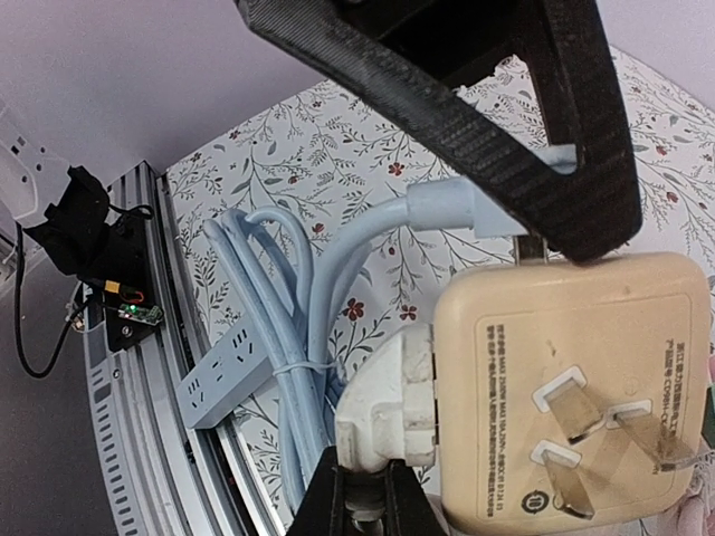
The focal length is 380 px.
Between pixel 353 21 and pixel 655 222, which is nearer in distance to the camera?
pixel 353 21

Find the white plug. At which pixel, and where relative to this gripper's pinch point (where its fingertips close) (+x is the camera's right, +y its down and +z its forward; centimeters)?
(385,402), offset (0.5, -2.4, -1.5)

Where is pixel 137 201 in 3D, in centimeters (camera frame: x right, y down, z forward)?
(-31.4, -9.2, 47.5)

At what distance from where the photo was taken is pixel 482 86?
1.450 ft

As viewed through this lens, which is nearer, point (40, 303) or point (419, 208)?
point (419, 208)

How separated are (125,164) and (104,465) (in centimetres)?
44.7

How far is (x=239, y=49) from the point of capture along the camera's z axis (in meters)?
0.474

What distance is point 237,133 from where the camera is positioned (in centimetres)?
49.6

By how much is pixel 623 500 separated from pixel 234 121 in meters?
0.627

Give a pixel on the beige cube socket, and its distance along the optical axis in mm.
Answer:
(581, 391), 60 mm

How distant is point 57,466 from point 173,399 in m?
0.192

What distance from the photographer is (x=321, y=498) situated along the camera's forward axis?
0.068m

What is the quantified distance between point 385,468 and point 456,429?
0.073 feet

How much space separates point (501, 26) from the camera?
0.285 ft

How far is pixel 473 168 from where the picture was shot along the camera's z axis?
61 millimetres

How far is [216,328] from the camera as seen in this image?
1.115ft

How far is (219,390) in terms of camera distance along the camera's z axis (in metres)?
0.273

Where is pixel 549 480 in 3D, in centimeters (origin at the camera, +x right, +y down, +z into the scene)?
(3.9, 4.4, 6.3)

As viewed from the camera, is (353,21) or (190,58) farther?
(190,58)
